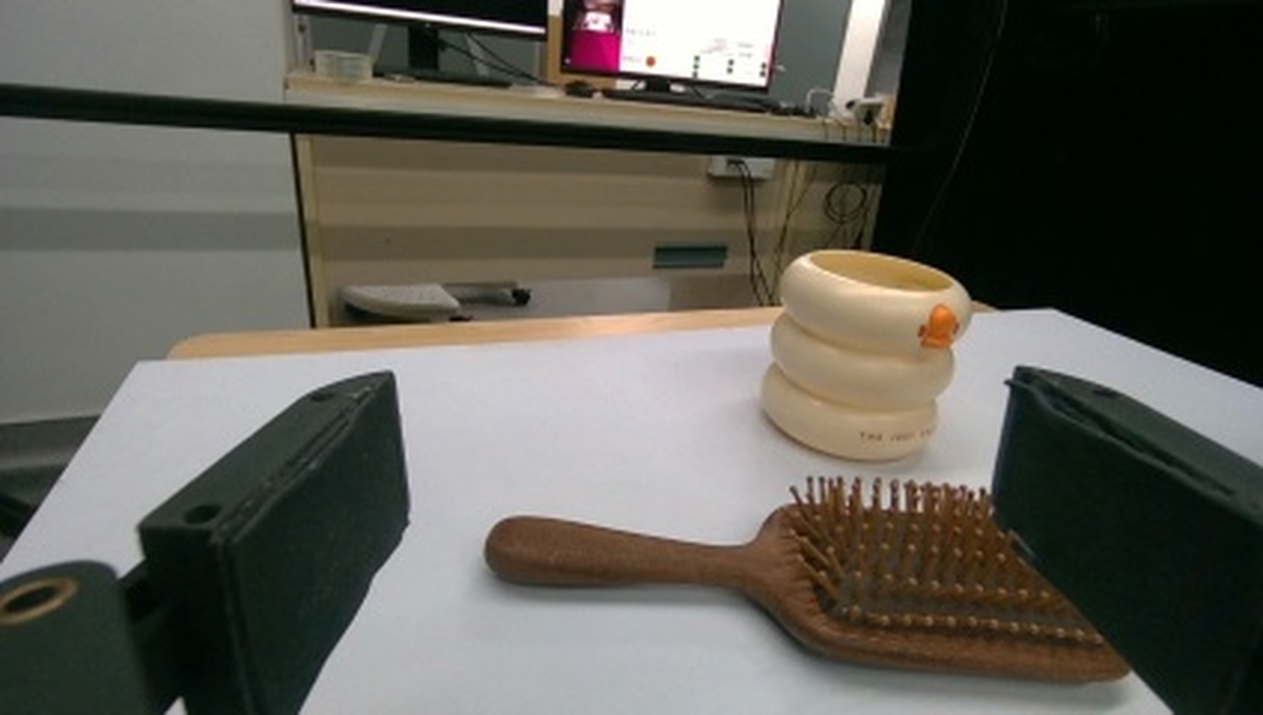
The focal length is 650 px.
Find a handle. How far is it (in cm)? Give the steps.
Position in the image: (546, 552)
Edges: (486, 546), (750, 573)
Span in pixels = √((750 − 486)² + (573 − 546)²) = 265 px
Physical span ≈ 10.1 cm
Depth = focal length × physical span ÷ span in pixels = 650 × 10.1 ÷ 265 = 24.8 cm
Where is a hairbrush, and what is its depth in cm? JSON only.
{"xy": [883, 570], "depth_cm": 23.5}
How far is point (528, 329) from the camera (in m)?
0.542
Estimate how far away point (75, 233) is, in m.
1.138
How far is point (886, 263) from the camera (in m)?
0.390
